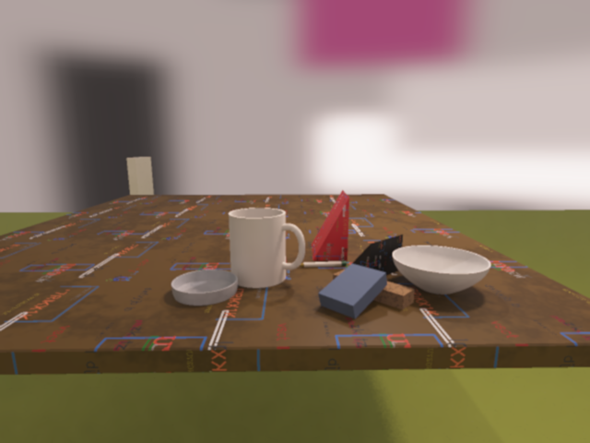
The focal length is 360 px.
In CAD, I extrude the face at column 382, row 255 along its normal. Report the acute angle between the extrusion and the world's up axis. 90 degrees
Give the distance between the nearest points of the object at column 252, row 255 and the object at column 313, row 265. 2.9 cm
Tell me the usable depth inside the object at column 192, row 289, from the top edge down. 1.5 cm
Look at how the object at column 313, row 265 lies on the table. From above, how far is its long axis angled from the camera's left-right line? 6 degrees
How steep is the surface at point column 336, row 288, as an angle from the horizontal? 17 degrees
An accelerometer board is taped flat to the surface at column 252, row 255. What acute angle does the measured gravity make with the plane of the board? 0 degrees
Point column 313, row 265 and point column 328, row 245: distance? 5.6 cm
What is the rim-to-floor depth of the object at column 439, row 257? 4.3 cm
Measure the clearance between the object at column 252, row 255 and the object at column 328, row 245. 8.4 cm
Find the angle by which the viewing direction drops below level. 12 degrees
